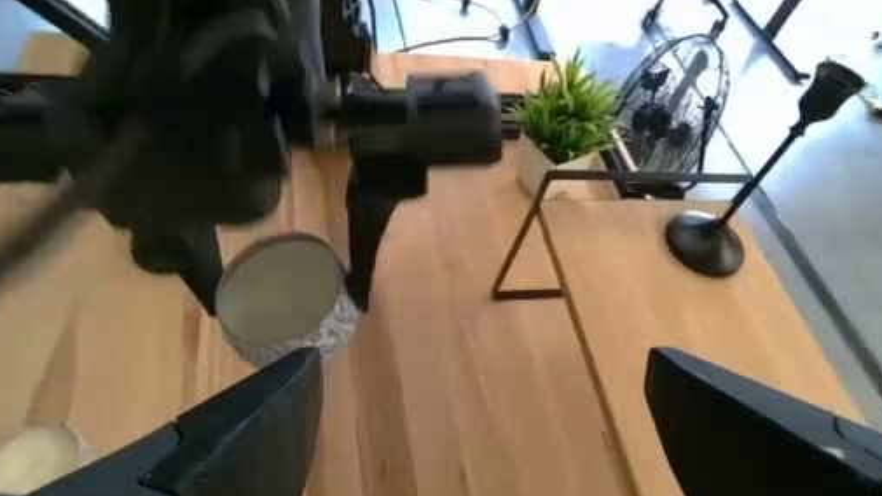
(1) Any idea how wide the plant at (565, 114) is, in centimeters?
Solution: 11 centimeters.
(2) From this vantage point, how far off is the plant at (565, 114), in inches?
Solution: 24 inches.
